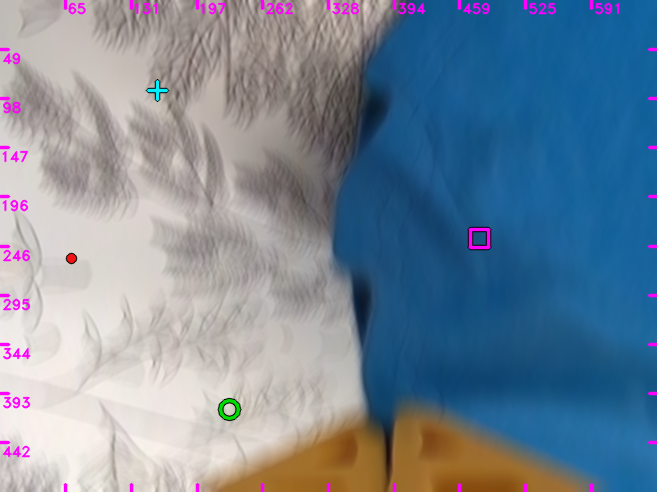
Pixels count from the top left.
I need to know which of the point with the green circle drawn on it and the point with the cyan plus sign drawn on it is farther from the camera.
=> I think the point with the green circle drawn on it.
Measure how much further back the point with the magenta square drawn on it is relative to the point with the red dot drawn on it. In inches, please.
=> Depth difference is 2.5 in.
